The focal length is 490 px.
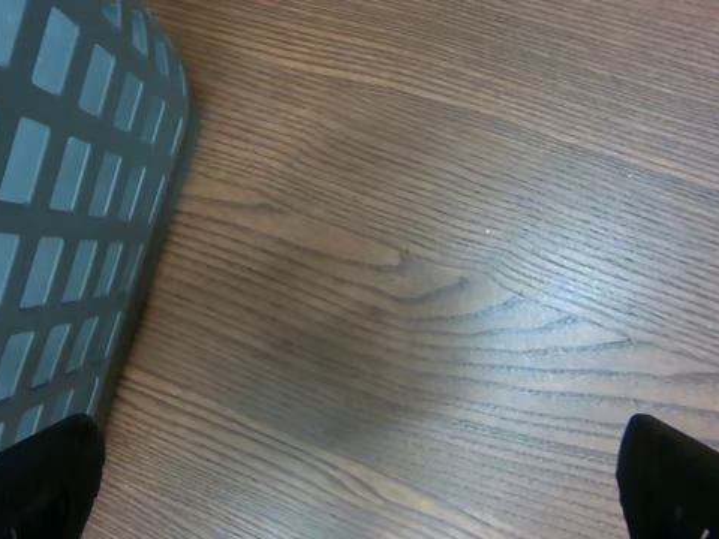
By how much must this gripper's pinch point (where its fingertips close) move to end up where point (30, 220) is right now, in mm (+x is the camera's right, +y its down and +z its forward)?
(-106, -50, 63)

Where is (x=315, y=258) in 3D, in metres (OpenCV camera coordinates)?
(-0.026, -0.007, 0.285)

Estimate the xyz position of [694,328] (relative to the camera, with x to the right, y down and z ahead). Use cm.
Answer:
(18.1, 3.2, 26.3)

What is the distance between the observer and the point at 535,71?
0.274 meters

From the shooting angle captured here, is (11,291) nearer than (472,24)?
Yes

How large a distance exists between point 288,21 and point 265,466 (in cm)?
26.5

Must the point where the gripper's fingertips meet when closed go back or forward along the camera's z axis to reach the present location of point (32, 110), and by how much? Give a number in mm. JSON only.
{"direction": "forward", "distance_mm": 50}

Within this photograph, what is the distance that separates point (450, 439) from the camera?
275 mm

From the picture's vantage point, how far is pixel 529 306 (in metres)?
0.272

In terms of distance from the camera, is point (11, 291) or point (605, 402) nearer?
point (11, 291)

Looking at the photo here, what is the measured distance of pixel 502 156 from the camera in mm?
275

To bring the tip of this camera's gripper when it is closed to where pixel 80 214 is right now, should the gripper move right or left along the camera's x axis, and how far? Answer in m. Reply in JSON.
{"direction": "left", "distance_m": 0.105}

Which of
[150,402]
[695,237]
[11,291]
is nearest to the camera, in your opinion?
[11,291]

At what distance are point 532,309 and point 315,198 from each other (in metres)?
0.138

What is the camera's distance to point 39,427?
0.203 m

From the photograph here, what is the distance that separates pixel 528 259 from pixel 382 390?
4.33 inches

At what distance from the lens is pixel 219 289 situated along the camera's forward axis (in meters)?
0.290

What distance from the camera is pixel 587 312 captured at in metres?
0.269

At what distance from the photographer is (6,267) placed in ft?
0.505

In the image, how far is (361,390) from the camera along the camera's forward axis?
280 millimetres

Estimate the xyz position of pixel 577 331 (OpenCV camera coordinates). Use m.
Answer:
(0.120, 0.034, 0.269)

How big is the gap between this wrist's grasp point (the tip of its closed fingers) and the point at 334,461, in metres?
0.202

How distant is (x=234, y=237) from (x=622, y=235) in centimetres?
22.0

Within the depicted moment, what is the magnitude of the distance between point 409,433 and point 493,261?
10.9 centimetres

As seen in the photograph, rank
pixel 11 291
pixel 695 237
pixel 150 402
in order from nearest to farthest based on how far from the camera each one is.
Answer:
pixel 11 291, pixel 695 237, pixel 150 402

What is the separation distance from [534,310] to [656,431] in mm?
194
